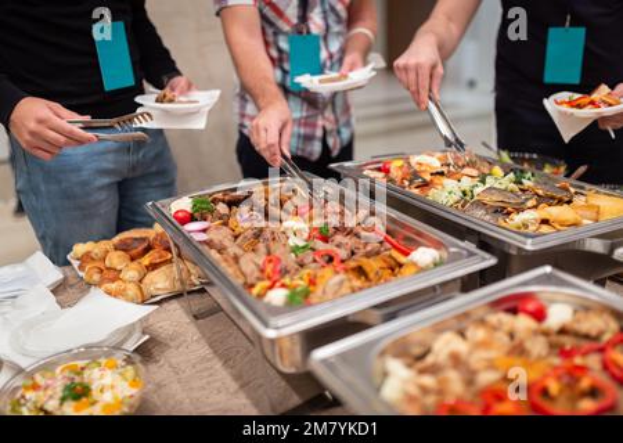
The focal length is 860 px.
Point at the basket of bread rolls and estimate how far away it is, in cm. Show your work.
Pixel: (134, 266)
Edge pixels: (69, 256), (202, 276)
Size in the image = sqrt((202 - 69)^2 + (276 - 256)^2) = 134 px
Physical size: about 23.2 cm
Distance from the camera = focal length * physical size / size in the image = 860 * 23.2 / 134 = 148.9 cm
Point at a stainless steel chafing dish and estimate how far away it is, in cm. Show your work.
Pixel: (332, 314)
Edge pixels: (211, 292), (493, 262)
Size in the image = sqrt((493 - 211)^2 + (292 - 262)^2) = 284 px
Physical size: about 36.7 cm
Distance from the camera = focal length * physical size / size in the image = 860 * 36.7 / 284 = 111.1 cm
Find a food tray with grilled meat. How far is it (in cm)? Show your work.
Pixel: (312, 262)
Edge pixels: (157, 220), (489, 265)
Size in the image = sqrt((489 - 157)^2 + (265 - 220)^2) = 335 px
Physical size: about 49.0 cm
Distance from the camera = focal length * physical size / size in the image = 860 * 49.0 / 335 = 125.8 cm
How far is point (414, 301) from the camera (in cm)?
115.2
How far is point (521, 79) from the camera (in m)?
1.87
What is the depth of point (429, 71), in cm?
168.2
